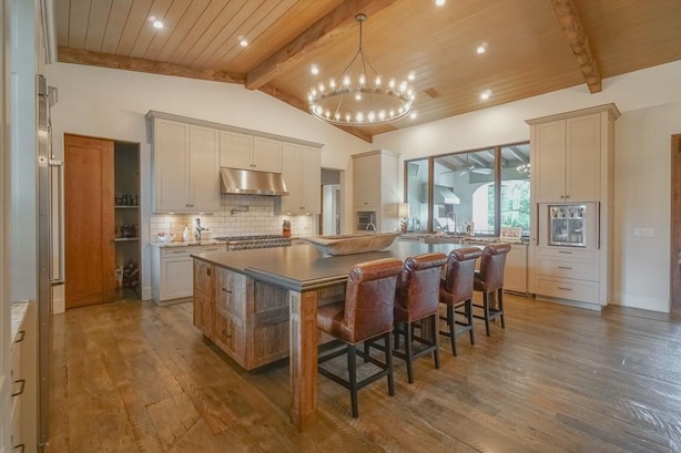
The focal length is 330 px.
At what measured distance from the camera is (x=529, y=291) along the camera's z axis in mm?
5155

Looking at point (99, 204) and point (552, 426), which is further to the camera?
point (99, 204)

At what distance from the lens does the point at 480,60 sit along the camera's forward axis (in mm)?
4966

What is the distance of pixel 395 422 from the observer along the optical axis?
6.95 feet

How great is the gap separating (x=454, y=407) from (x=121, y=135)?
5416mm

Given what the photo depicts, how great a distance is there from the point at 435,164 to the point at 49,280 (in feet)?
21.8

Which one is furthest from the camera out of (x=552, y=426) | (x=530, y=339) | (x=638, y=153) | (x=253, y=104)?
(x=253, y=104)

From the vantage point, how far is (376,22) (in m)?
4.43

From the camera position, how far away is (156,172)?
15.9 ft

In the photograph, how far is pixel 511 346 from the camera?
10.8 feet

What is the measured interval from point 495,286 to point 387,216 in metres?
3.98

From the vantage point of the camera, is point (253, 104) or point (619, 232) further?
point (253, 104)

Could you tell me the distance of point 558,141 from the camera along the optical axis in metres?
4.85

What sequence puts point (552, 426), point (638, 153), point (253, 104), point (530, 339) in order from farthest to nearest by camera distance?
1. point (253, 104)
2. point (638, 153)
3. point (530, 339)
4. point (552, 426)

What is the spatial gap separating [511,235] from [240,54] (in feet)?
17.3

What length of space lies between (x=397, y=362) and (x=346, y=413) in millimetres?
900

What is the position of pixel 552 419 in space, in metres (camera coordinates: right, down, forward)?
(1.38, 1.25, 2.13)

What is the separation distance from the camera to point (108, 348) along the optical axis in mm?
3240

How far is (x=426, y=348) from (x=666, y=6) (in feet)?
15.1

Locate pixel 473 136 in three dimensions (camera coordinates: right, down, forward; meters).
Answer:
(2.54, -1.72, 6.38)

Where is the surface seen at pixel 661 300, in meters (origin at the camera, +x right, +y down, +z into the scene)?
(4.37, 1.01, 4.48)

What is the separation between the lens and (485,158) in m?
6.38
